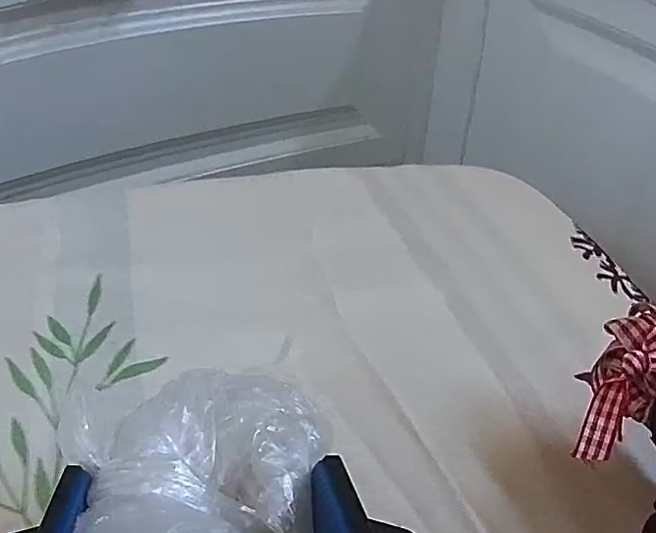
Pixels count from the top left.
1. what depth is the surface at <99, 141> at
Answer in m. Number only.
0.525
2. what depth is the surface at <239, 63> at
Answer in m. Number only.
0.573
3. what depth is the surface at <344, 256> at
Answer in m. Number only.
0.257
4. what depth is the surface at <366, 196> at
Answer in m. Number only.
0.301
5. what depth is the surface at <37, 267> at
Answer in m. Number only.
0.231
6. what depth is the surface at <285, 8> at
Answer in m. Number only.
0.570
